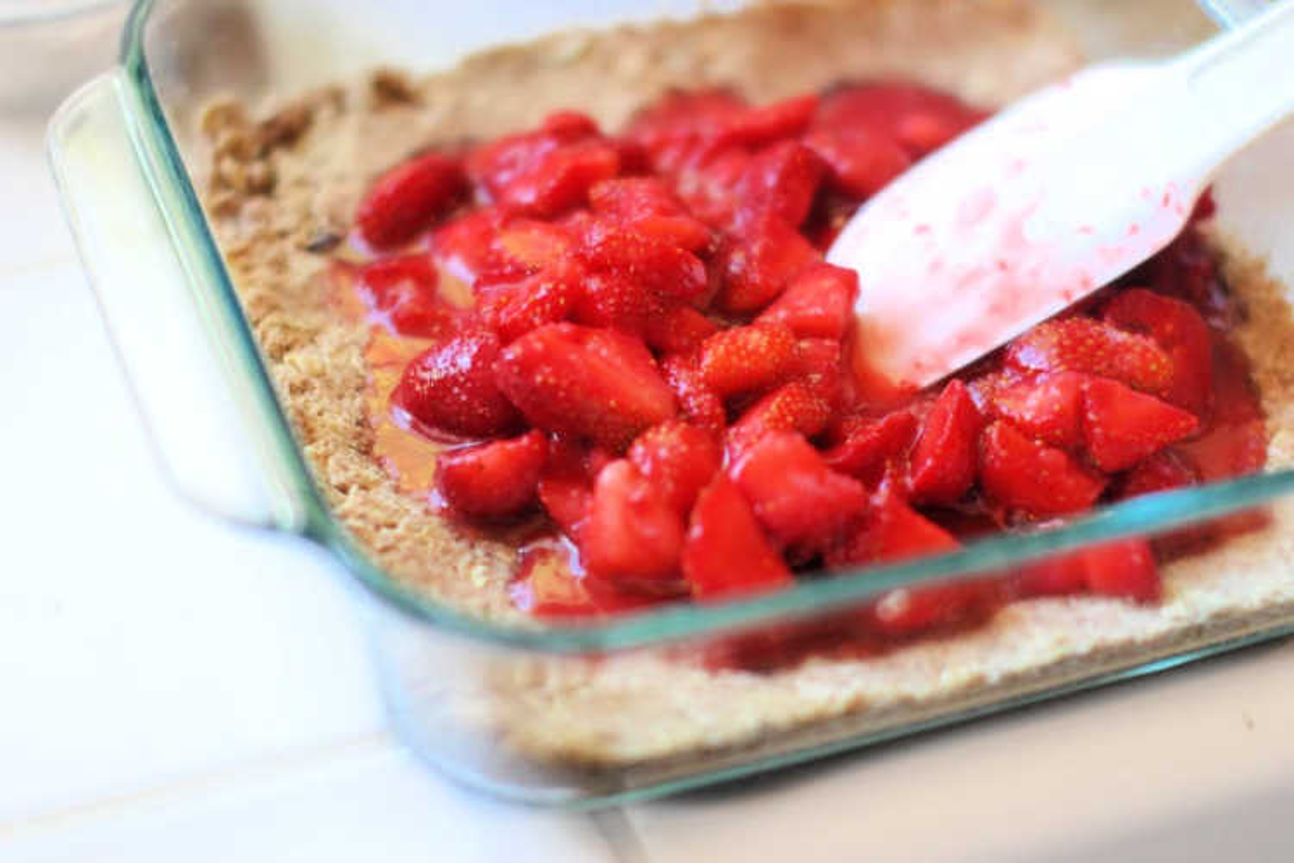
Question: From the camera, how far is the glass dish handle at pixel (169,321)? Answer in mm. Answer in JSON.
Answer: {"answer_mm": 373}

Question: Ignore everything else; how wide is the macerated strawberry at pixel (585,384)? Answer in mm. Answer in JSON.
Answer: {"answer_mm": 19}

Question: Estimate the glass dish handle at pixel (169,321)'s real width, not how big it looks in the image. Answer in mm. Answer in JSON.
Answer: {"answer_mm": 20}

